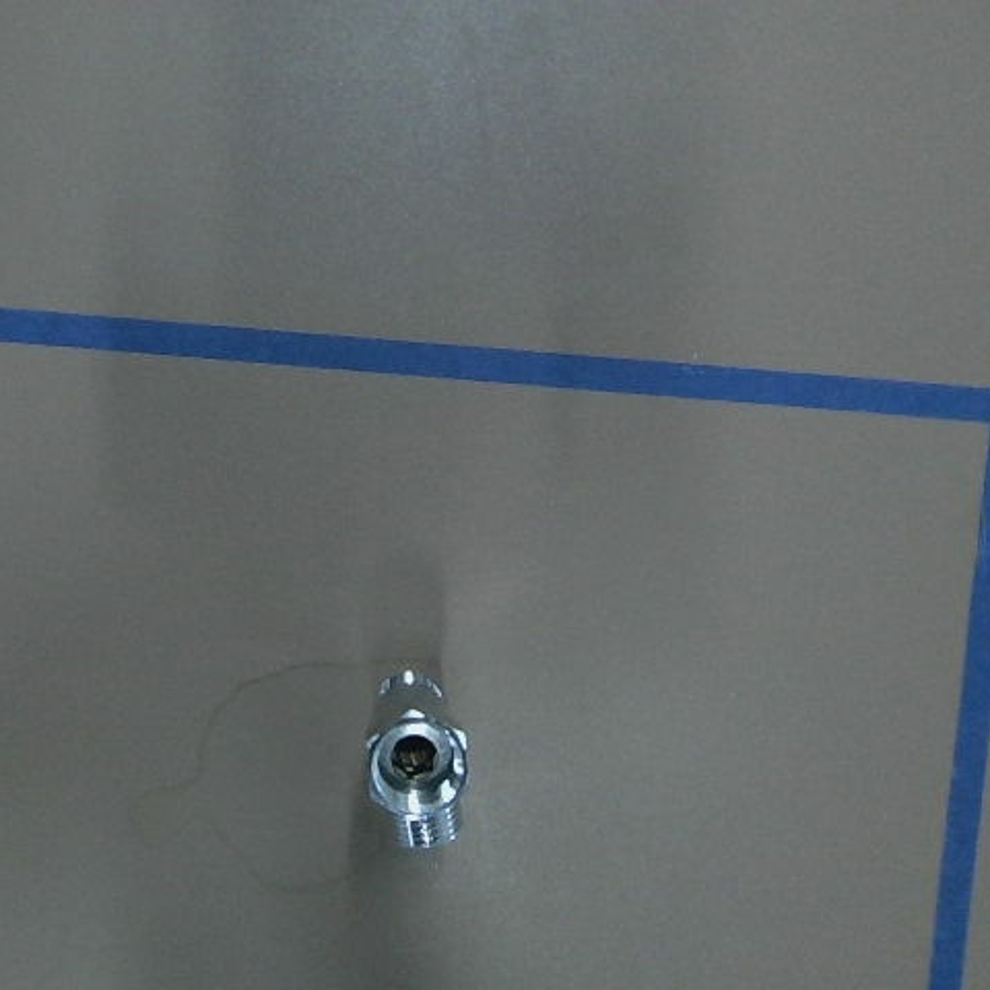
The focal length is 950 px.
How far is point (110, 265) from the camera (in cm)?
28.3
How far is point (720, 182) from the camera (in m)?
0.279
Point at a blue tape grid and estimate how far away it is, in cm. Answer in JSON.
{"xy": [539, 370], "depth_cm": 28.3}
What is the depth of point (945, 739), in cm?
28.5
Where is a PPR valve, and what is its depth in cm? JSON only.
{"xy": [415, 747], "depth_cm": 24.6}
